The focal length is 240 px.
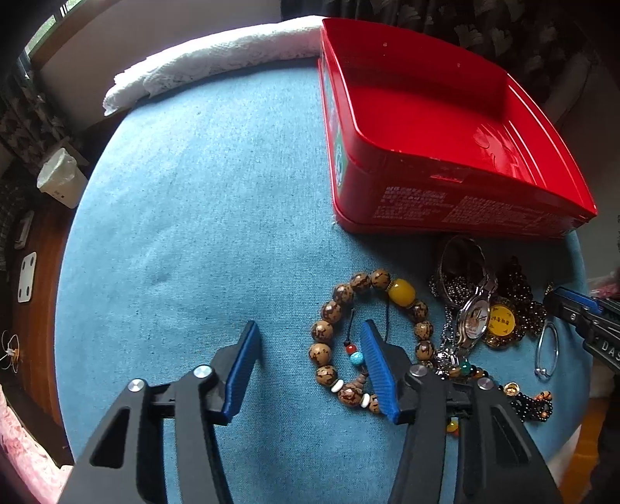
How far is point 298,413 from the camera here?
0.107 meters

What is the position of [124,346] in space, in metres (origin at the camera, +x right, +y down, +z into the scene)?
(-0.121, 0.053, 0.113)

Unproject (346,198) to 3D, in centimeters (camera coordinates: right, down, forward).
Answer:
(1.8, -3.2, 11.4)

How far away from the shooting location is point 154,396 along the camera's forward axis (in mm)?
60

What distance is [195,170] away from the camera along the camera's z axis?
0.153 meters

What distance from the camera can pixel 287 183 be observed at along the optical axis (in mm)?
149

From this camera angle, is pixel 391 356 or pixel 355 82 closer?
pixel 391 356

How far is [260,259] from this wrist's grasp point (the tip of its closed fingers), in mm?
46

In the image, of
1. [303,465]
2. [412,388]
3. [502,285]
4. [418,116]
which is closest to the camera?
[412,388]

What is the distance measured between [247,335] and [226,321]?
0.027 metres

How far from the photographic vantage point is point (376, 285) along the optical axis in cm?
12.2

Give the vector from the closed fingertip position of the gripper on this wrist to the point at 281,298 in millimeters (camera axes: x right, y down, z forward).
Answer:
(-15, -16, -4)

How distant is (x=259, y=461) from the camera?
0.096 m

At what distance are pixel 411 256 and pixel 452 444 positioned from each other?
12.8 cm

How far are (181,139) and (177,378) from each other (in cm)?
18.6

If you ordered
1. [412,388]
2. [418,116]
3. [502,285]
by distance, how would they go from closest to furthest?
[412,388] < [502,285] < [418,116]

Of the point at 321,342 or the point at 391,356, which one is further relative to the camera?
the point at 321,342

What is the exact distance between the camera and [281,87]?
187 millimetres

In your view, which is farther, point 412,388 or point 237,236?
point 237,236

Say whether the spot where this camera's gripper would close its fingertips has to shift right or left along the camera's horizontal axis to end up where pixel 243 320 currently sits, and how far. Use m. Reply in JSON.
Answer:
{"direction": "left", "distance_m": 0.036}

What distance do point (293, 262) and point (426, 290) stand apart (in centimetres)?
8.0

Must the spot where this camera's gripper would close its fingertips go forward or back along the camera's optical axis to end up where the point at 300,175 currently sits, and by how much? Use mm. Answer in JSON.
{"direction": "forward", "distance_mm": 21}

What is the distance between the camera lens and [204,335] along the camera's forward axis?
11.8 centimetres

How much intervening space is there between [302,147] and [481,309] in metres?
0.161

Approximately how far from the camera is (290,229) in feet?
0.456

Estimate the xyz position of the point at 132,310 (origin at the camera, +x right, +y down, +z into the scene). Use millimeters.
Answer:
(-115, 30, 120)

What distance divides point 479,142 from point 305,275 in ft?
0.745
